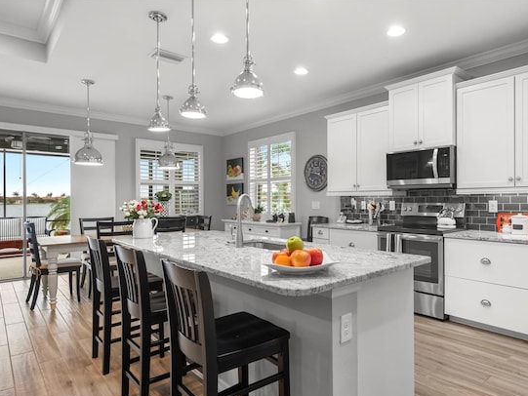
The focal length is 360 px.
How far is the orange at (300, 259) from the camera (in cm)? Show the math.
Edges: (290, 258), (311, 258)
True size ≈ 9.4 cm
Size in the image = 311 - 290 = 21 px
Distance = focal length · true size / size in the image = 360 · 9.4 / 21 = 161.1 cm
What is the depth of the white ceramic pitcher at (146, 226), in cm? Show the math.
Edges: (132, 226), (156, 226)
True size ≈ 22.3 cm
Size in the image = 156 - 132 = 24 px
Distance = focal length · true size / size in the image = 360 · 22.3 / 24 = 334.5 cm
